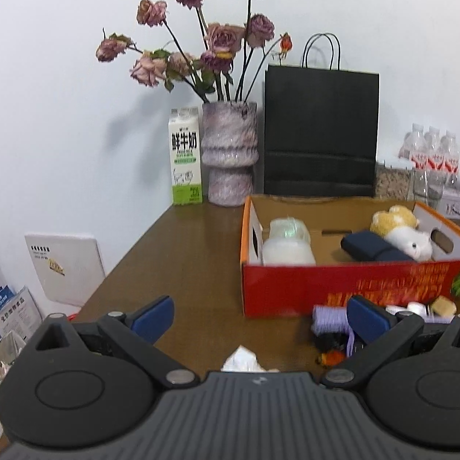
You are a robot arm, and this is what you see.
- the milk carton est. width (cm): 7
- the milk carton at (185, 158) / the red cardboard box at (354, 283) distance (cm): 49
